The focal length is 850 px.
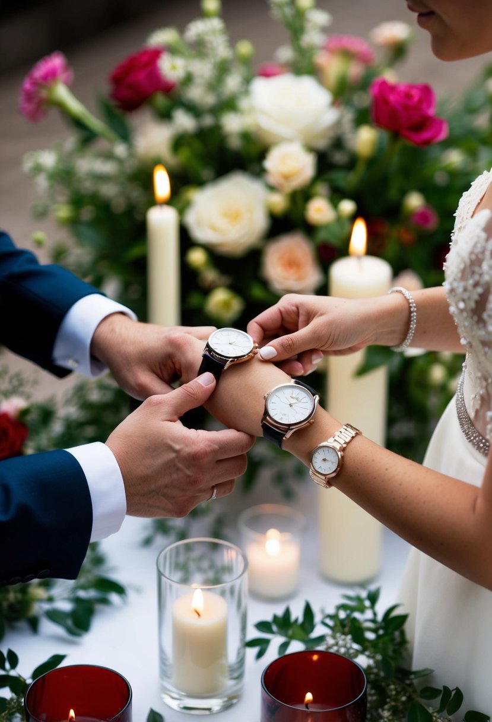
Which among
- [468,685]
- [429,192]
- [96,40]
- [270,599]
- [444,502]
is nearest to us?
[444,502]

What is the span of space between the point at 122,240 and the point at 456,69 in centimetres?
334

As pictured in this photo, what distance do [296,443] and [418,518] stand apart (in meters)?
0.17

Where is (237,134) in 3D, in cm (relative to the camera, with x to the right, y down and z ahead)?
(-2, -41, 154)

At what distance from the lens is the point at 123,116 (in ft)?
5.80

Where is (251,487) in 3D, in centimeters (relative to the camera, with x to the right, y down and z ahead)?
(1, 22, 146)

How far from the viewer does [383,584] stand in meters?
1.29

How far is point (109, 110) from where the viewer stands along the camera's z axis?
176cm

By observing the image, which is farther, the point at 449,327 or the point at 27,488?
the point at 449,327

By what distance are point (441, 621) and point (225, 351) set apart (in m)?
0.40

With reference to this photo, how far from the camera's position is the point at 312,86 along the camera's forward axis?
150 centimetres

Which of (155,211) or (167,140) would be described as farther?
(167,140)

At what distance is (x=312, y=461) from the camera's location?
877 millimetres

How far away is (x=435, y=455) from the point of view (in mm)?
1052

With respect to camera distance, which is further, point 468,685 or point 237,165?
point 237,165

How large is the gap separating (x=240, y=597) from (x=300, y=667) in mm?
122

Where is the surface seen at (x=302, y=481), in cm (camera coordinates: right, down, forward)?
(10, 21, 151)

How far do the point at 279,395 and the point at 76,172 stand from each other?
0.95 metres

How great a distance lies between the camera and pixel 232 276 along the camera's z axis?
152 centimetres

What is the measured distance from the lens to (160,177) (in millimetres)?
1316

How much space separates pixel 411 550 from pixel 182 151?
84 centimetres

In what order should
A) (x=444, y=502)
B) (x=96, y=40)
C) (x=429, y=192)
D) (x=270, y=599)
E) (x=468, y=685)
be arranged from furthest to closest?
(x=96, y=40)
(x=429, y=192)
(x=270, y=599)
(x=468, y=685)
(x=444, y=502)

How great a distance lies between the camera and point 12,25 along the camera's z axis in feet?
15.8
